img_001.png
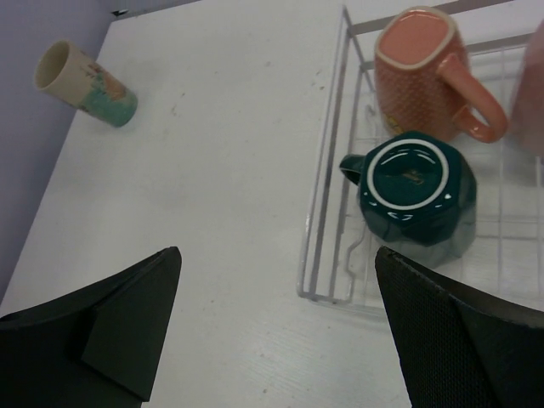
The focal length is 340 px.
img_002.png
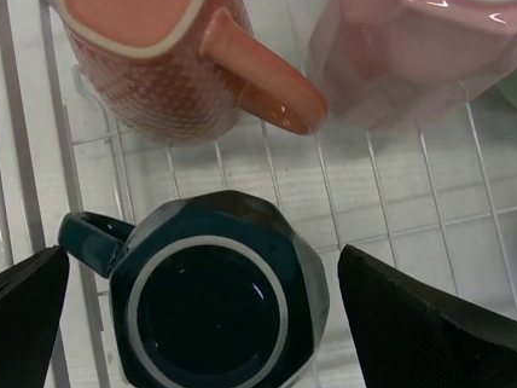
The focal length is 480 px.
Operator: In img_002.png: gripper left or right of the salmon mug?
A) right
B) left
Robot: A) right
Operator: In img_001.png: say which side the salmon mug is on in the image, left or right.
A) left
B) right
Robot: B) right
